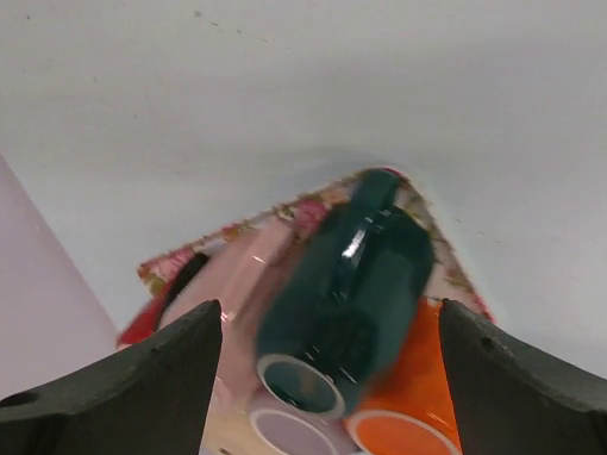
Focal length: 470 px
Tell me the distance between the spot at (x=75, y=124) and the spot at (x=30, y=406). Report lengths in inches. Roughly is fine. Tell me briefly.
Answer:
Taking depth into account, the spot at (x=75, y=124) and the spot at (x=30, y=406) are 13 inches apart.
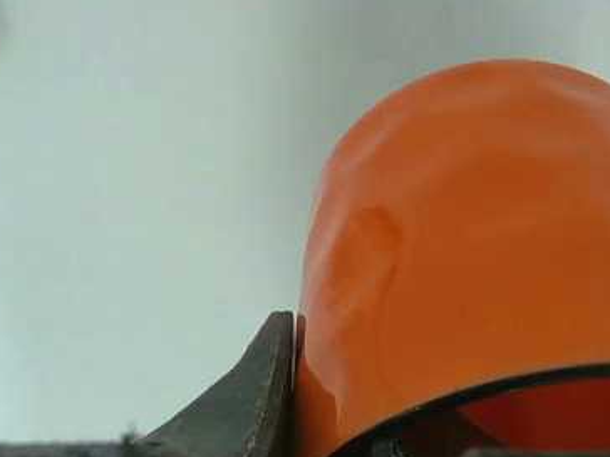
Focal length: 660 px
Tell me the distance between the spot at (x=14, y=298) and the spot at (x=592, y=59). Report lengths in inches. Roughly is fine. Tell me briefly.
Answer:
Taking depth into account, the spot at (x=14, y=298) and the spot at (x=592, y=59) are 14 inches apart.
